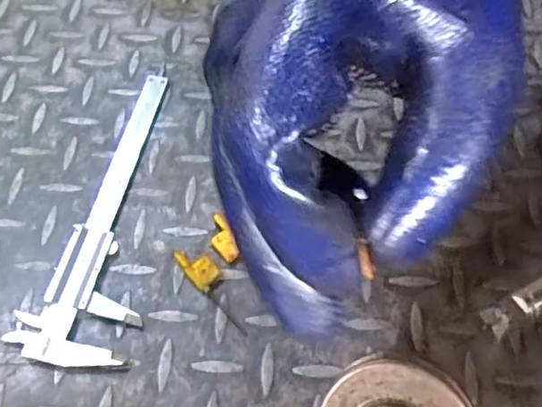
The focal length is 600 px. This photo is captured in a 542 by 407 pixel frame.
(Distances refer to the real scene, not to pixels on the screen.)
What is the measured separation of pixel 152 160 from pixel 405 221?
0.924ft

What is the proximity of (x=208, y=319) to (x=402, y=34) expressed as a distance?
9.53 inches

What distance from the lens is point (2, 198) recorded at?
1.289 feet

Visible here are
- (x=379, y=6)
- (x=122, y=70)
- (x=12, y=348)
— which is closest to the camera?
(x=379, y=6)

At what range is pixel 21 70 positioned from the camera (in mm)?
450

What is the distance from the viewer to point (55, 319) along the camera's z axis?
0.348m

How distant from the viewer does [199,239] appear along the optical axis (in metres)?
0.392

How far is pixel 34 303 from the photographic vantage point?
1.156ft

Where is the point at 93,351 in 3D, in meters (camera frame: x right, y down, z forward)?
(-0.103, 0.086, 0.343)

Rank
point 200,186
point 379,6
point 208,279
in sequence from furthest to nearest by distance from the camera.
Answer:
point 200,186, point 208,279, point 379,6

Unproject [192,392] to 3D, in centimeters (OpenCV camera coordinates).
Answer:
(-4.4, 10.7, 33.9)

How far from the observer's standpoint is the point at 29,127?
0.430m

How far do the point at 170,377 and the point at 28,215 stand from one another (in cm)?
14.5

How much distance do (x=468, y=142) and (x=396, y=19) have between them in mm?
39

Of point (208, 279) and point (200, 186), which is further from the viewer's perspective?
point (200, 186)

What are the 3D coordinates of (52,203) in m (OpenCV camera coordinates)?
(-0.147, 0.000, 0.395)

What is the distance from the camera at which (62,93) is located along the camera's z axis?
0.446 meters

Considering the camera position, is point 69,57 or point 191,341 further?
point 69,57

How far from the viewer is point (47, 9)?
1.600 ft

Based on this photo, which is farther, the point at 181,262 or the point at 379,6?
the point at 181,262

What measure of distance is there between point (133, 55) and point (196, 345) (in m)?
0.238

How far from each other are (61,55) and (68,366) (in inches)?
9.78

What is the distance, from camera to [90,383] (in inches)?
13.16
